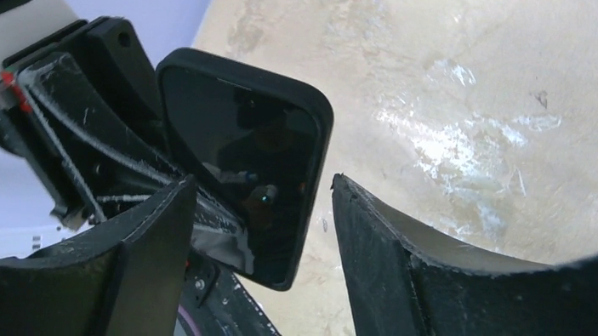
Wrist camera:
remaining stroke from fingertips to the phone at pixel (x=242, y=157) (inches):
0.7
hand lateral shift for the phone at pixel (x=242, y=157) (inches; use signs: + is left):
0.3
